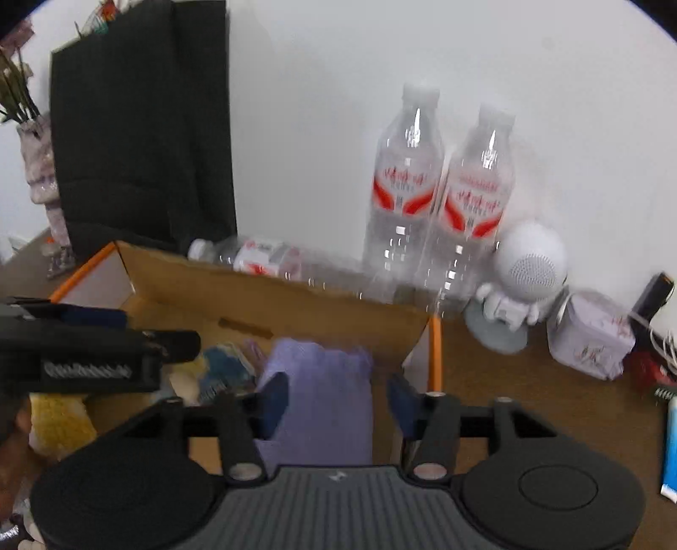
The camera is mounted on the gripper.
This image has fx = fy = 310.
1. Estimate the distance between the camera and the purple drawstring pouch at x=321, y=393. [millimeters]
Looks like 232 mm.
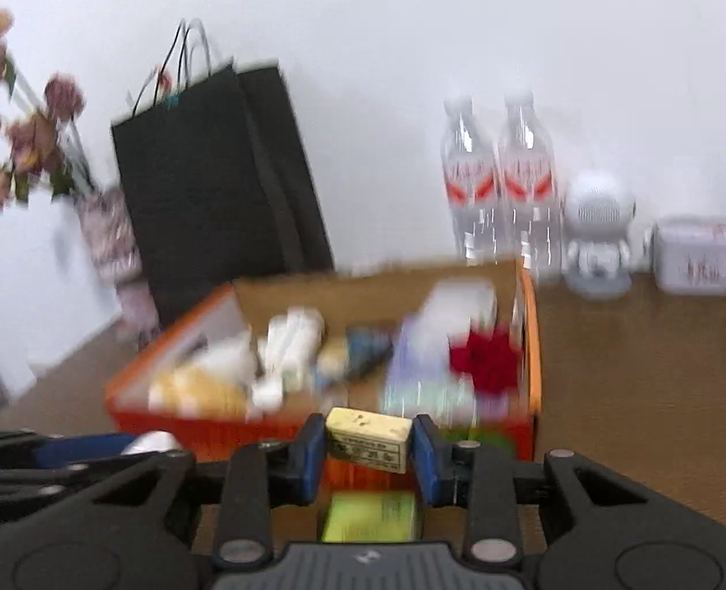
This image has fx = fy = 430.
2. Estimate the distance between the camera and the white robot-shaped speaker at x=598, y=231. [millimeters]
Looks like 414 mm.
